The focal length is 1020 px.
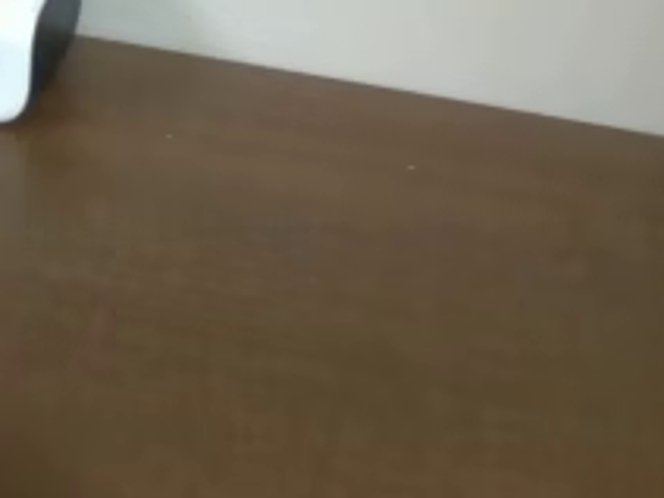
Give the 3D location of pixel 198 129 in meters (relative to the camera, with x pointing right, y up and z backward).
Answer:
(-0.073, 0.065, -0.550)

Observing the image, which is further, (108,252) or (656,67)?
(656,67)

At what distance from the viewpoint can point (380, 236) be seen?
0.48m

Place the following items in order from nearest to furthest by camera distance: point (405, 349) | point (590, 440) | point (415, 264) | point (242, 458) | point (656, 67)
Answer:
point (242, 458) → point (590, 440) → point (405, 349) → point (415, 264) → point (656, 67)

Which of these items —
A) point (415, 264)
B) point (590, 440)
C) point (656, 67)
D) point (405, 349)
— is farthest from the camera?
point (656, 67)

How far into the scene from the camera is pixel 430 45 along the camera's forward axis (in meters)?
0.61

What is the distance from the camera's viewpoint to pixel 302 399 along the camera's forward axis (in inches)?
14.86

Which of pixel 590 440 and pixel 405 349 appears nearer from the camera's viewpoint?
pixel 590 440

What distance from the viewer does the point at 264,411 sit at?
368mm

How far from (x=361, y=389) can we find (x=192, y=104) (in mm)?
249

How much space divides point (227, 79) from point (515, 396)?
0.983 ft

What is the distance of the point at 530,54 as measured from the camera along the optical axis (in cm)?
60.8

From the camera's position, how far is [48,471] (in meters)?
0.33

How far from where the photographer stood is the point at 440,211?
511mm

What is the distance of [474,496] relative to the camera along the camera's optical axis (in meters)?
0.35

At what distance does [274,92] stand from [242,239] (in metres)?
0.17

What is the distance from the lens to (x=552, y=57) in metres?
0.61

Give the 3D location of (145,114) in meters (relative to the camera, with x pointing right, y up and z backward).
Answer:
(-0.103, 0.075, -0.556)

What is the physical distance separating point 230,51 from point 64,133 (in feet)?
0.48

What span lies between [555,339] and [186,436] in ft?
0.54

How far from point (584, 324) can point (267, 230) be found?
14.7 centimetres

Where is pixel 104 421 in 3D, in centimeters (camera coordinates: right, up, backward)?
(-7.9, -5.9, -35.4)

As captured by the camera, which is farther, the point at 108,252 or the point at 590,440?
the point at 108,252
